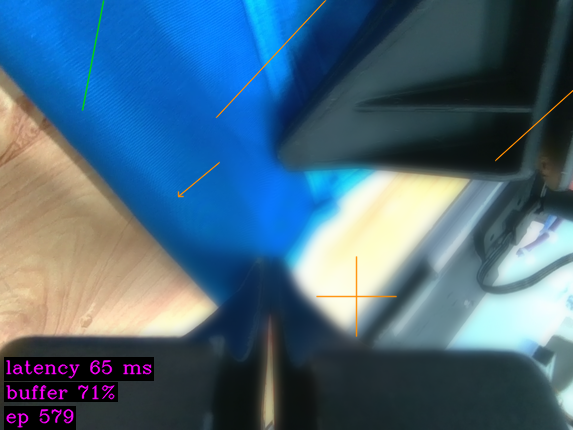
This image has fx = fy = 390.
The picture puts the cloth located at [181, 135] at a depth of 0.123 m.
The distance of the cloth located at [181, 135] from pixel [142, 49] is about 0.027 m.
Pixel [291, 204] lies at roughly 0.163 m from the camera.
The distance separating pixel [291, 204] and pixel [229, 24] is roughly 0.072 m.
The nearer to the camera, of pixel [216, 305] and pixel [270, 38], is pixel [270, 38].
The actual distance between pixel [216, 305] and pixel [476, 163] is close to 0.110 m.
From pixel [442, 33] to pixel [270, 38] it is 0.054 m.
